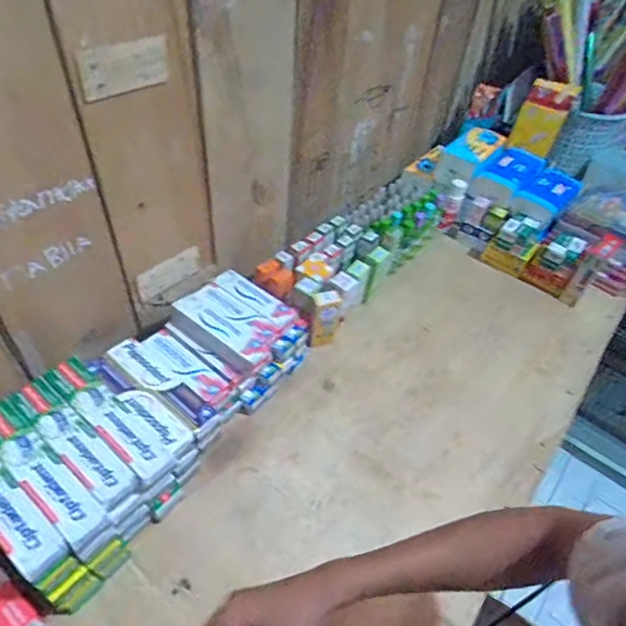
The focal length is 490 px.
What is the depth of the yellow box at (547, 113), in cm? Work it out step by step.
Edge pixels: (558, 82), (526, 151)
Real size: about 20.8 cm
Size in pixels = sqrt((558 - 526)^2 + (151 - 82)^2) = 76 px
Distance from the camera = focal length * real size / size in pixels = 490 * 20.8 / 76 = 134.1 cm
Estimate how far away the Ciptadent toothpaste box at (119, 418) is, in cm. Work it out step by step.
Edge pixels: (64, 362), (161, 475)
Real size: about 19.6 cm
Size in pixels = sqrt((161 - 64)^2 + (475 - 362)^2) = 149 px
Distance from the camera = focal length * real size / size in pixels = 490 * 19.6 / 149 = 64.5 cm
